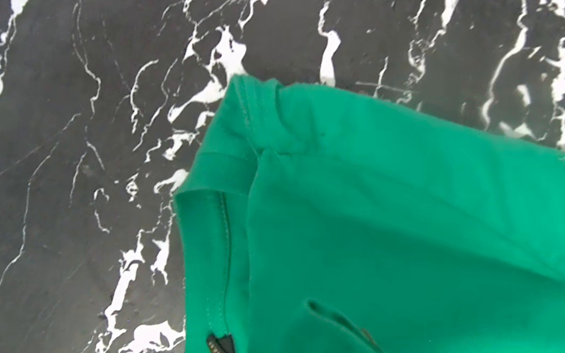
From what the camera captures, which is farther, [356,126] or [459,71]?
[459,71]

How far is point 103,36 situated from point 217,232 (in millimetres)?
122

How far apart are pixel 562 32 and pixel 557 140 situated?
5.7 centimetres

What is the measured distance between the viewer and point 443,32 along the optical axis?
0.199 meters

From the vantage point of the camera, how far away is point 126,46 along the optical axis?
0.208m

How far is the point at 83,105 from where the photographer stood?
0.204m

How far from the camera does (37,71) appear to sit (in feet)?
0.683

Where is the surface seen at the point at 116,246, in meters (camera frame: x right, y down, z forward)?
(-0.087, 0.035, 0.191)

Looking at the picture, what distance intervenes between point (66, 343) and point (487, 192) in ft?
0.735

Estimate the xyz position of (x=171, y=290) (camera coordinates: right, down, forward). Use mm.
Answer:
(-57, 56, 185)

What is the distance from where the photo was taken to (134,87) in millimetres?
204

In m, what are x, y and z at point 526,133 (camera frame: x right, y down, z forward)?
(0.131, -0.021, 0.188)

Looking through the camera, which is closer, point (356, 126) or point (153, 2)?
point (356, 126)

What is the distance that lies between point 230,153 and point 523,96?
15.9cm

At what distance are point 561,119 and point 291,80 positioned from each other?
146 mm

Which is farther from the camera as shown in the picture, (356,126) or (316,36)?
(316,36)

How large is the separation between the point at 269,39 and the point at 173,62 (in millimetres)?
54

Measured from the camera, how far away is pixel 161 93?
202 millimetres

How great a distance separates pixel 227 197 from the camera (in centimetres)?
18.3

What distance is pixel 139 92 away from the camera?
203 mm

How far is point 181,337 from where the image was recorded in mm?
182
